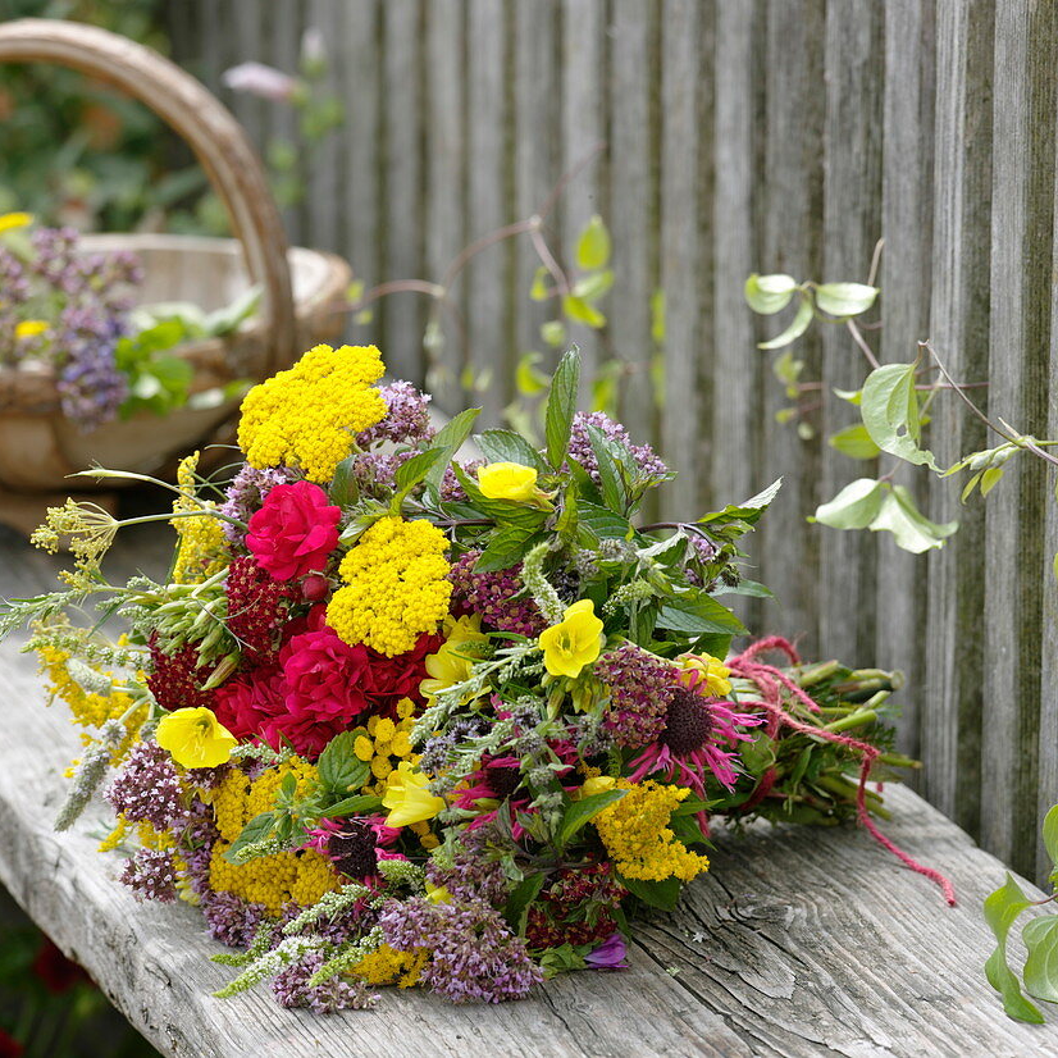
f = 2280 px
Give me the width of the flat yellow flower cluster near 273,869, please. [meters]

0.053 m

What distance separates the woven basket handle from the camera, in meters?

1.289 m

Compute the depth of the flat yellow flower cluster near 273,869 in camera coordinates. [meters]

0.859 m

